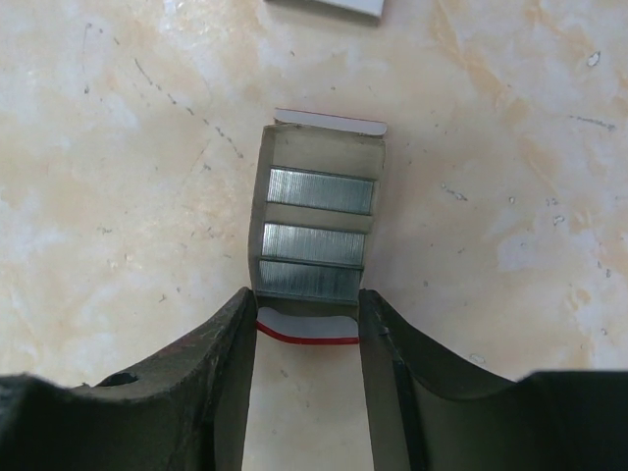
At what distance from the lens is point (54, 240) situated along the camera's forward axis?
150 millimetres

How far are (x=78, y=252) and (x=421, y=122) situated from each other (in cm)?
13.0

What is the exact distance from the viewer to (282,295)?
142mm

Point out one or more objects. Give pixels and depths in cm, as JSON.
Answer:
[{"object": "staples", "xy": [317, 244], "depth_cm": 14.1}]

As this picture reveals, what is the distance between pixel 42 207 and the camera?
149 millimetres

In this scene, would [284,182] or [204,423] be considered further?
[284,182]

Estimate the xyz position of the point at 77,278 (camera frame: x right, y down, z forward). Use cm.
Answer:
(-8.4, 1.5, 15.1)

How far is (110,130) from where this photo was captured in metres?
0.148

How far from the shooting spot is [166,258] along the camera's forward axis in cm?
15.1

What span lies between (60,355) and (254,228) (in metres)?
0.086

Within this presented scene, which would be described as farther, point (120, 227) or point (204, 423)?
point (120, 227)

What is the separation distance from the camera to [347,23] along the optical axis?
5.76 inches

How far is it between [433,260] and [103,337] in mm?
122

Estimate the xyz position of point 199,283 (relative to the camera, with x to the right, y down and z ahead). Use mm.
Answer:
(-41, 17, 152)

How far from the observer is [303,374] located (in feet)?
0.510

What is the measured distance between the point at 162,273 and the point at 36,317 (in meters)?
0.048

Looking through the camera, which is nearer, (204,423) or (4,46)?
(204,423)

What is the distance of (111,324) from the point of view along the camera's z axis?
15.3cm
